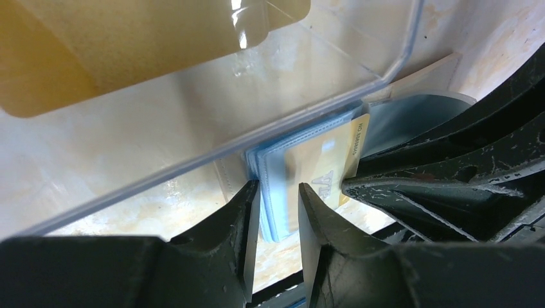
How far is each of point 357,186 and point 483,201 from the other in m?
0.064

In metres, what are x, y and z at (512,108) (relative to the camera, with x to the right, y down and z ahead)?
(0.103, -0.020, 0.119)

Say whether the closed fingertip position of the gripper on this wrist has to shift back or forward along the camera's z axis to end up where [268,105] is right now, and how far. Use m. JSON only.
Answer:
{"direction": "back", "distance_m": 0.022}

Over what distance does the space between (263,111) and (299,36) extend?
36mm

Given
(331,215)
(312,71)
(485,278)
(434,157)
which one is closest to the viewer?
(485,278)

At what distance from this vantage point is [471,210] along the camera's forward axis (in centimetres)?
14.3

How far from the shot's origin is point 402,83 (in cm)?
16.3

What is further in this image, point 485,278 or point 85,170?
point 85,170

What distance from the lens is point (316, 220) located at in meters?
0.091

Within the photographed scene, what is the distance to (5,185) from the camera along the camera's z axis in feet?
0.315

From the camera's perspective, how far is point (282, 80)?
0.122 meters

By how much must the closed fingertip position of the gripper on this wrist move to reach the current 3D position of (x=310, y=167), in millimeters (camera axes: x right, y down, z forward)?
(19, -11, 9)

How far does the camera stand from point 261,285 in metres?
0.275

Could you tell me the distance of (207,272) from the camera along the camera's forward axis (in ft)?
0.156

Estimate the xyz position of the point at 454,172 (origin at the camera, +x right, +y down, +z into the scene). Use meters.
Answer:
(0.081, 0.009, 0.126)

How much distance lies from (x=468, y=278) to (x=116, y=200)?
131mm

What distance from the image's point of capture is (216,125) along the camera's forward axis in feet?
0.398

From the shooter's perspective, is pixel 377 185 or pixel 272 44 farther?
pixel 377 185

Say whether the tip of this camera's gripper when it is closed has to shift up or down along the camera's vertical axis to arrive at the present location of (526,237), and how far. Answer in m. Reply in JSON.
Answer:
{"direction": "down", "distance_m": 0.018}

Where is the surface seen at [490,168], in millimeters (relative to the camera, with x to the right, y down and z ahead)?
(86, 6, 111)

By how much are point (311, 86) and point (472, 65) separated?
0.132 m

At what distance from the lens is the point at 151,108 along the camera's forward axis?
0.102 metres

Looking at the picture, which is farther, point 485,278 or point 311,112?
point 311,112

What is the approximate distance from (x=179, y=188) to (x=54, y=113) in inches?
2.40

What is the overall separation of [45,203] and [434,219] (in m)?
0.190

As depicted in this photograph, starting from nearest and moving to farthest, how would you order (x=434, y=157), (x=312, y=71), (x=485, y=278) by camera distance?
1. (x=485, y=278)
2. (x=312, y=71)
3. (x=434, y=157)

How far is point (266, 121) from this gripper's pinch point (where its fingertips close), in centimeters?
3.9
